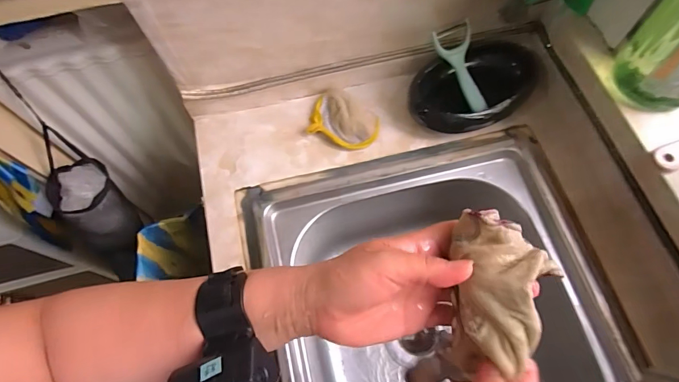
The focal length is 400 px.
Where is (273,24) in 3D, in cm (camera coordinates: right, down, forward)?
(-8.4, -21.0, 50.3)

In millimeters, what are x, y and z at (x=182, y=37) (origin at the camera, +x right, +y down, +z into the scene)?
(-190, -186, 483)

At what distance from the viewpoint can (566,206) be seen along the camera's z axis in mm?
531

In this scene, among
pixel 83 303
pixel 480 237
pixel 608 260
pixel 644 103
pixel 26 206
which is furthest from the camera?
pixel 26 206

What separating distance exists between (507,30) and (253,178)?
432 millimetres

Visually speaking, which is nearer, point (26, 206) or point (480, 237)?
point (480, 237)

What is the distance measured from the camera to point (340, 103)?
0.580 meters

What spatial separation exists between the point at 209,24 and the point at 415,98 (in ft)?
0.931

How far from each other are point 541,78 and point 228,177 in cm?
47.1

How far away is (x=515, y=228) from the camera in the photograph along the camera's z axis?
249 millimetres

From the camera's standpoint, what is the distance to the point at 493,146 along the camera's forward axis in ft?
1.833

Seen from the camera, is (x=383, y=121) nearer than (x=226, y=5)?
No

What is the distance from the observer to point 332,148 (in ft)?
1.901

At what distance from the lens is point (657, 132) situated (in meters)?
0.431

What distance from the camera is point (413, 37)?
1.876ft

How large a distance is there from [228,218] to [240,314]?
0.942ft

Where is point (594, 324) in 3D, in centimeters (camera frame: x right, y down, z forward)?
(30.0, 15.7, 47.0)

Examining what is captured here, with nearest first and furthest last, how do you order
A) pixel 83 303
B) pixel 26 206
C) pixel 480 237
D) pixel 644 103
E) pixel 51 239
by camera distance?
pixel 480 237 → pixel 83 303 → pixel 644 103 → pixel 26 206 → pixel 51 239

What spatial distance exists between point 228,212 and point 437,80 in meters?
0.356

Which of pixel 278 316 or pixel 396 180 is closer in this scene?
pixel 278 316

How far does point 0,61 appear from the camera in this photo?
1.717 feet

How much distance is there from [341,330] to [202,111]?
43.1cm

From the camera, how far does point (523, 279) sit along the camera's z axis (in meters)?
0.241
